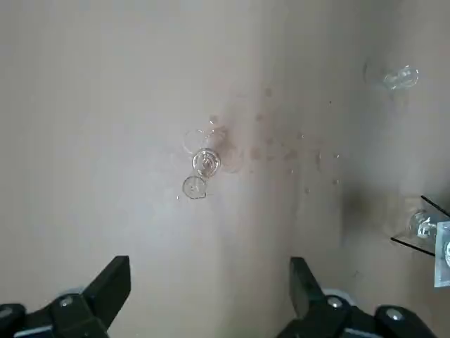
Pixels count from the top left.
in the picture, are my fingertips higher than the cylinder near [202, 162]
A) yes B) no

B

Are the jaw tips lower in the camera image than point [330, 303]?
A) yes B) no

B

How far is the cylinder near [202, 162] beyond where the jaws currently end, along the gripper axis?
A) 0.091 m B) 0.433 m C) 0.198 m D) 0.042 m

B

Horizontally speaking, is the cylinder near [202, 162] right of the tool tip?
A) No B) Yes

A

